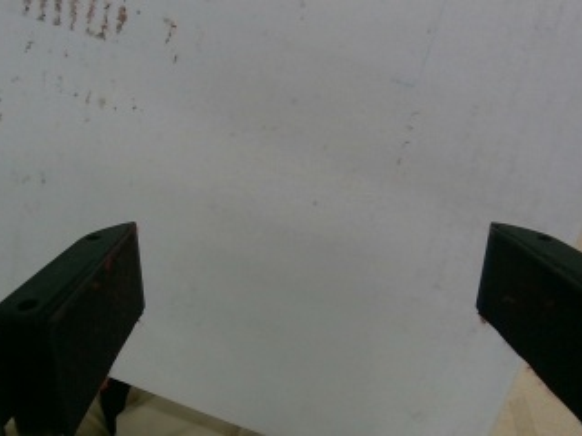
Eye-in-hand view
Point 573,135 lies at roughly 9.9 inches from the camera.
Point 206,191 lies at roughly 10.6 inches from the camera.
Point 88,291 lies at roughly 2.7 inches from the camera.
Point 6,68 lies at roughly 10.5 inches from the camera.
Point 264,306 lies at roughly 10.9 inches from the camera.
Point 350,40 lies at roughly 9.9 inches from the camera.
